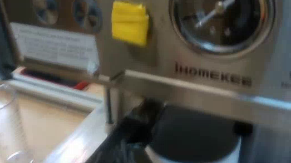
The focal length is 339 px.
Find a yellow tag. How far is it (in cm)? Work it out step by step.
Pixel: (130, 21)
Endpoints: (125, 42), (134, 1)
Size in pixels = sqrt((134 - 125)**2 + (42 - 1)**2) = 42 px
Physical size ~ 2.1 cm
Distance from the camera = focal length * physical size / size in pixels = 339 * 2.1 / 42 = 16.9 cm
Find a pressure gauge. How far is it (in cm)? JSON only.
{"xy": [218, 9], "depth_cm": 15.0}
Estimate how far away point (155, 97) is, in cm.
19.5
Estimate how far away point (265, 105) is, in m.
0.164
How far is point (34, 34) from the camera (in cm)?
21.6
